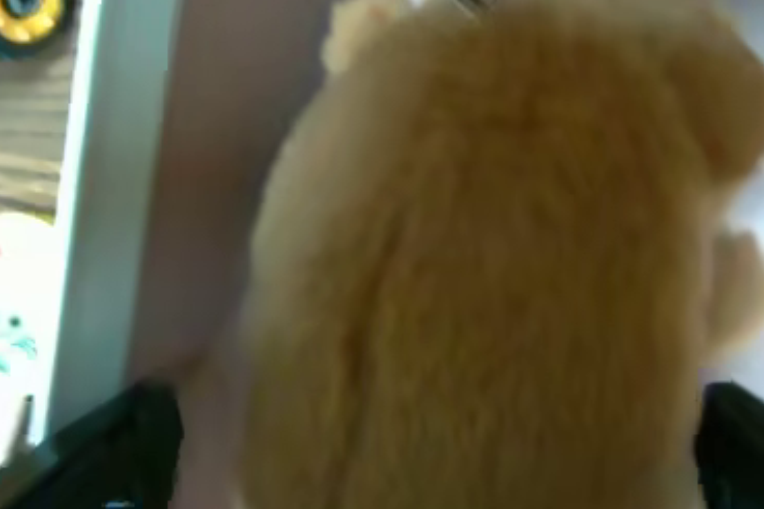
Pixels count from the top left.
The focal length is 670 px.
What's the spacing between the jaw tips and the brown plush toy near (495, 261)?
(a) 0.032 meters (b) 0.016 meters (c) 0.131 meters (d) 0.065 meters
a
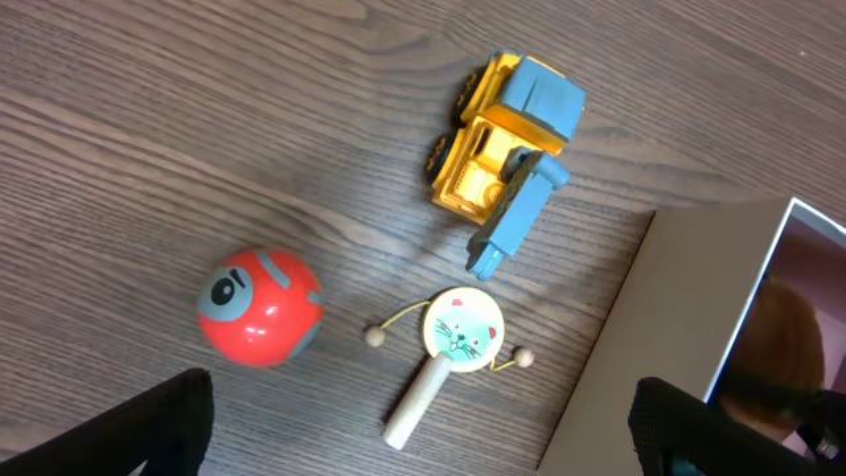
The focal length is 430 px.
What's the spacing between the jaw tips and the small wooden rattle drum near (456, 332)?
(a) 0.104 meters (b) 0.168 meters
b
